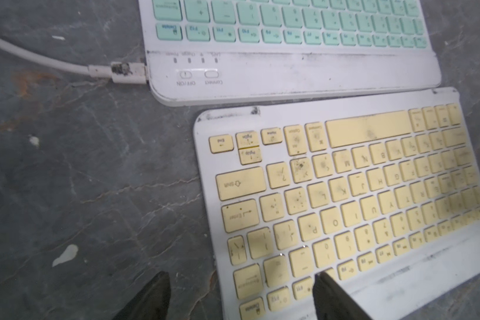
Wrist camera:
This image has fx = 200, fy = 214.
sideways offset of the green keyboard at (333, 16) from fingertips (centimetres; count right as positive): 7
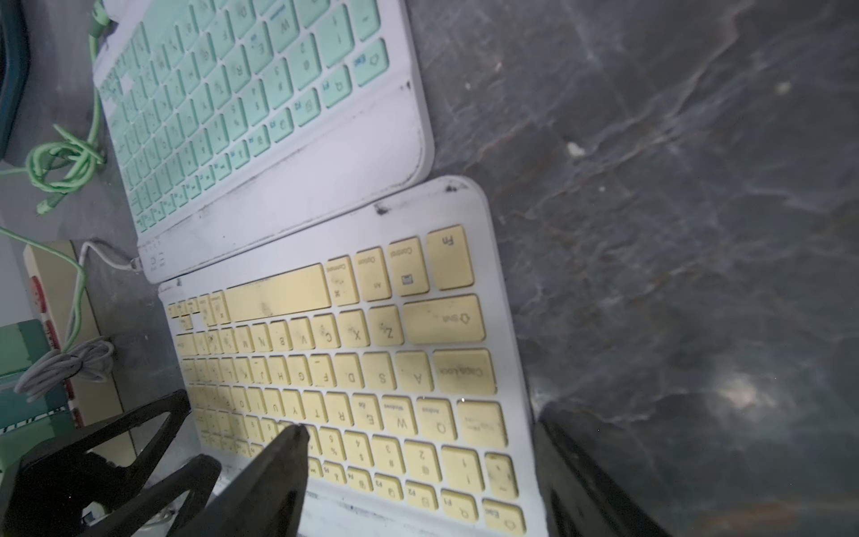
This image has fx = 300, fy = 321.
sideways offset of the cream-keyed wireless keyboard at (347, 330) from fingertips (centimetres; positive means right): -3
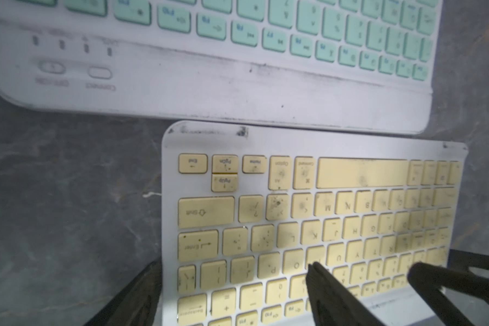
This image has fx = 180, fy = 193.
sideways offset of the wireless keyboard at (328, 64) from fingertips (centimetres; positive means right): 5
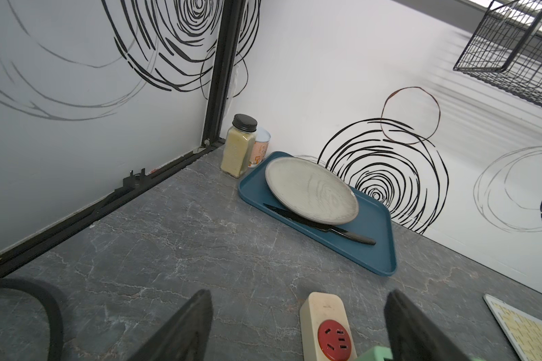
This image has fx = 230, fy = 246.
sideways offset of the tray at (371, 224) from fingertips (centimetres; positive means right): 15
